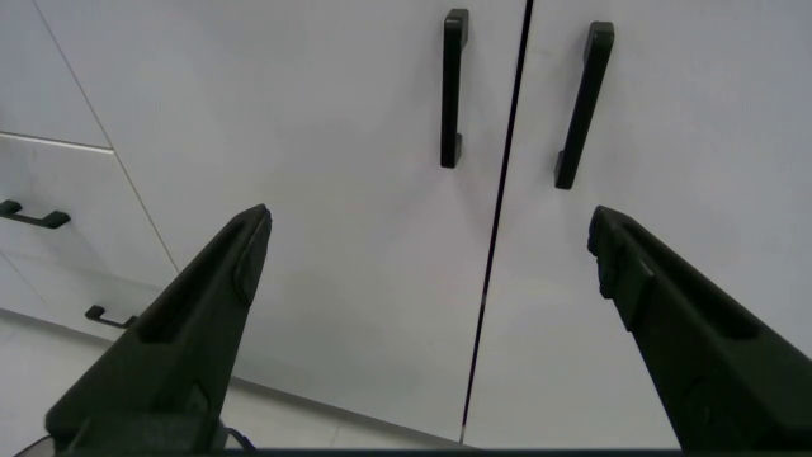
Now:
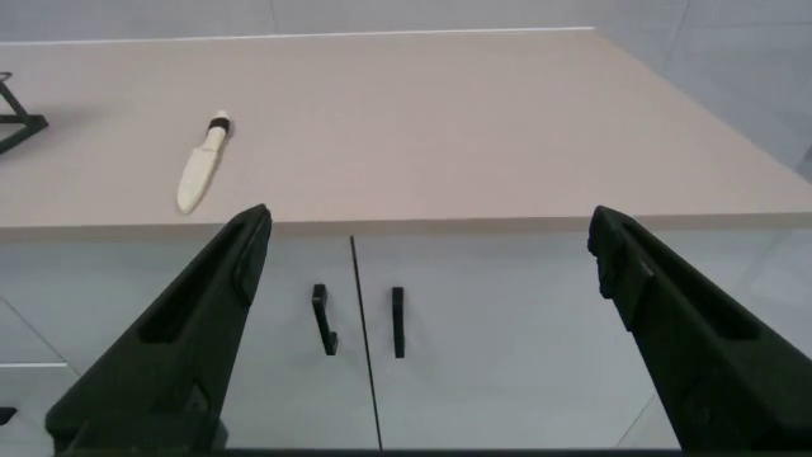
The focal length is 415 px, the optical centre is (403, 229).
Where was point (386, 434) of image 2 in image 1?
[479, 362]
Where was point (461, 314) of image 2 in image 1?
[699, 117]
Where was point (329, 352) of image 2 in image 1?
[445, 157]
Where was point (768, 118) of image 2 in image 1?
out of view
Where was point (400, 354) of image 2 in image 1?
[564, 183]
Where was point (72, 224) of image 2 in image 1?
out of view
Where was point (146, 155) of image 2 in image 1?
out of view
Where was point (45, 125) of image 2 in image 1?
out of view
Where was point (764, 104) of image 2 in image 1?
out of view
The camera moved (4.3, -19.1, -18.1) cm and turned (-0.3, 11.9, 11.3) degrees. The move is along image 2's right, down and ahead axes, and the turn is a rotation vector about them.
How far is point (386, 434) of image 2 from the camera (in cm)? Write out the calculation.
Match in image 1: (479, 362)
Lens distortion: small
Corrected for the turn = (479, 362) rotated by (0.3, -11.9, -11.3) degrees = (416, 348)
Shift in y = 348 - 434 = -86 px
Pixels from centre = 348 - 229 = 119 px
Depth = (focal length × move down - pixels from centre × move ahead) / shift = (415 × (-19.1) - 119 × (-18.1)) / (-86) = (-7926.5 - (-2153.9)) / (-86) = -5772.6 / (-86) = 67.1 cm
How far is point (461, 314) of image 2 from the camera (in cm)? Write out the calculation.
Match in image 1: (699, 117)
Lens distortion: small
Corrected for the turn = (699, 117) rotated by (0.3, -11.9, -11.3) degrees = (561, 85)
Shift in y = 85 - 314 = -229 px
Pixels from centre = 85 - 229 = -144 px
Depth = (focal length × move down - pixels from centre × move ahead) / shift = (415 × (-19.1) - (-144) × (-18.1)) / (-229) = (-7926.5 - 2606.4) / (-229) = -10532.9 / (-229) = 46.0 cm
